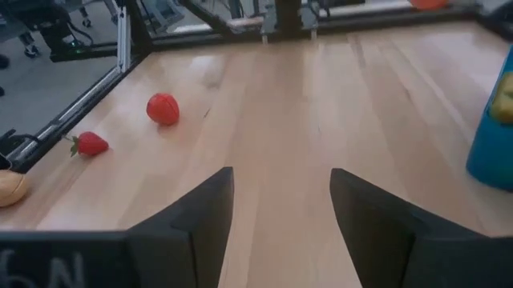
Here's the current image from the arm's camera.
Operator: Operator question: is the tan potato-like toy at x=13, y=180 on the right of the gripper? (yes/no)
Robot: No.
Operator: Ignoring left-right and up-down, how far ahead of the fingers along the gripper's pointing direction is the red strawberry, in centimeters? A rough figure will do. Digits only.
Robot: 23
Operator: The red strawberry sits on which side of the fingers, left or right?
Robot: left
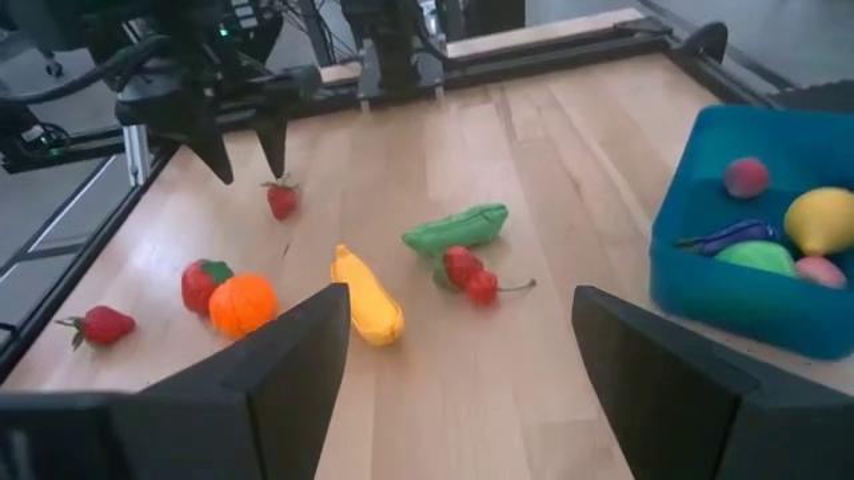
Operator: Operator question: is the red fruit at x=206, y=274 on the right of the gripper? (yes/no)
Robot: No.
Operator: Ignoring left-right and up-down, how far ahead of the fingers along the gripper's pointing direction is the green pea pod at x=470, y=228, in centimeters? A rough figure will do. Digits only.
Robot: 26
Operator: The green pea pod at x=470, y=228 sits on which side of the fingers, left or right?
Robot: right
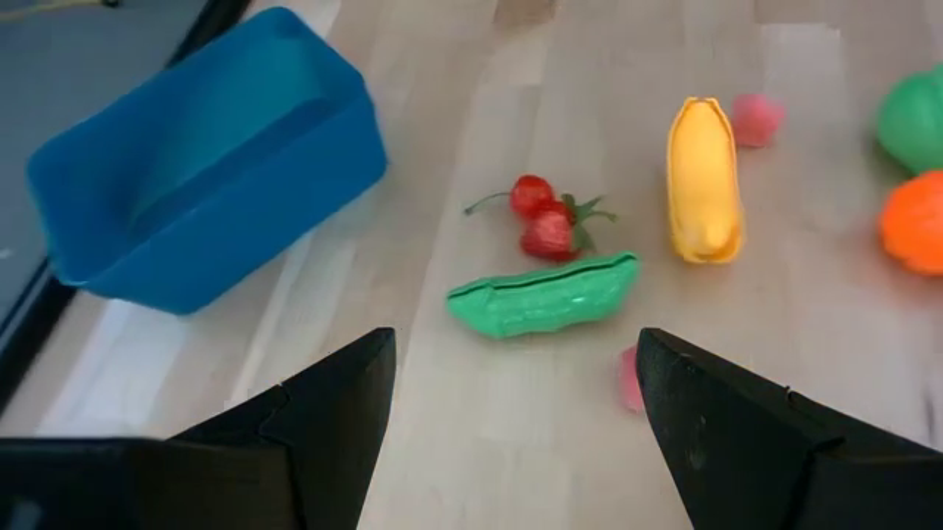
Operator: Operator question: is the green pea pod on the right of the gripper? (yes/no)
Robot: Yes.
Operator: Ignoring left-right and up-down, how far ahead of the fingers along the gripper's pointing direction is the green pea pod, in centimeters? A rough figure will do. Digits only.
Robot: 11
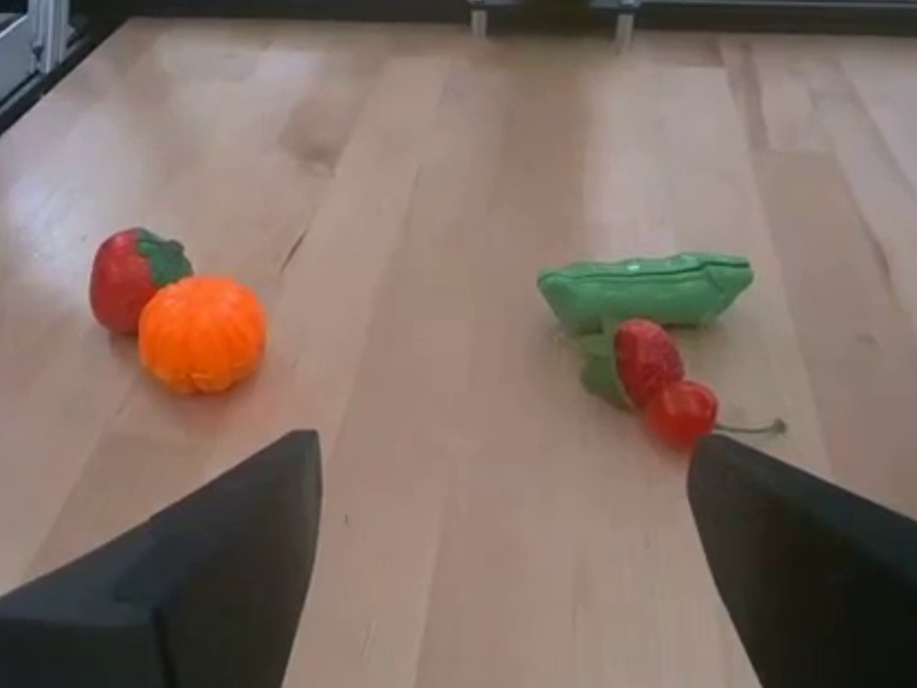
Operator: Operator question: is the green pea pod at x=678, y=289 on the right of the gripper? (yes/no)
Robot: Yes.
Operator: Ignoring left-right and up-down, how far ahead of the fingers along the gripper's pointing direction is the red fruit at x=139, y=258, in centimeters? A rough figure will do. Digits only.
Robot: 21
